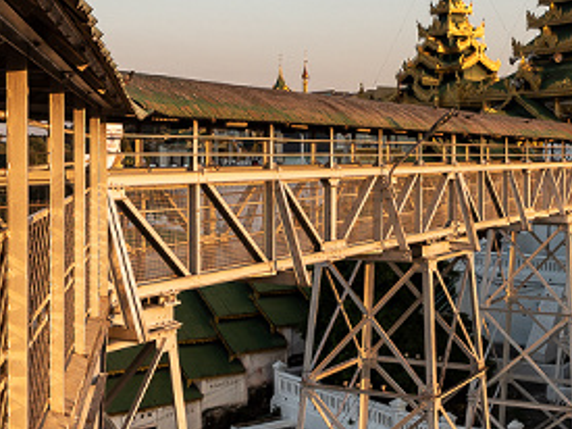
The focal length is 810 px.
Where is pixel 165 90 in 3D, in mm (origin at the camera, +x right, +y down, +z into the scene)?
(-1209, -1288, 8541)

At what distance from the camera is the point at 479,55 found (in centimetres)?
3801

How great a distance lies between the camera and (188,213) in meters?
7.60

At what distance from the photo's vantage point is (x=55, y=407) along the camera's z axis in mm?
4841

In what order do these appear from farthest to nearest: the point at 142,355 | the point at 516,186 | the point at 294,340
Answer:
the point at 294,340 > the point at 516,186 > the point at 142,355

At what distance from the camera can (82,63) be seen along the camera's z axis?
4.08m

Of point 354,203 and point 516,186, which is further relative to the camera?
point 516,186

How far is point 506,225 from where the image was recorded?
14229 mm

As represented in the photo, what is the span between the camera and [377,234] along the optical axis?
10.2m

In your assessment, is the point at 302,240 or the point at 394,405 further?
the point at 394,405

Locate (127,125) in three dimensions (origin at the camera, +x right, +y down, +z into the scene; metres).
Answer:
(-1.76, -1.03, 9.54)

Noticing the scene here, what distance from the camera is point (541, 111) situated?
31.8 m

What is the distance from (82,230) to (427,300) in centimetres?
572

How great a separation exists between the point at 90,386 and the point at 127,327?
1.59 metres

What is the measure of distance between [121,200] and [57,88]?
2.61m

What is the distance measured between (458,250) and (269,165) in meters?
3.86

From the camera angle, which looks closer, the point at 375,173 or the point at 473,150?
the point at 375,173

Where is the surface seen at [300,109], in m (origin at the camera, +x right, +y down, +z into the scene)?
(0.21, -1.33, 10.24)

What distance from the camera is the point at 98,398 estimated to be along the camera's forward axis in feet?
21.0

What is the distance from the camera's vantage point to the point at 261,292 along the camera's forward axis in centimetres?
2672

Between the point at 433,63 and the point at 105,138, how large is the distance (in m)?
32.1

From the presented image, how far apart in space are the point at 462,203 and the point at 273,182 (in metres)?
4.20

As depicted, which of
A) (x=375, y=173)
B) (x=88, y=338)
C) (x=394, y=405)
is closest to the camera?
(x=88, y=338)
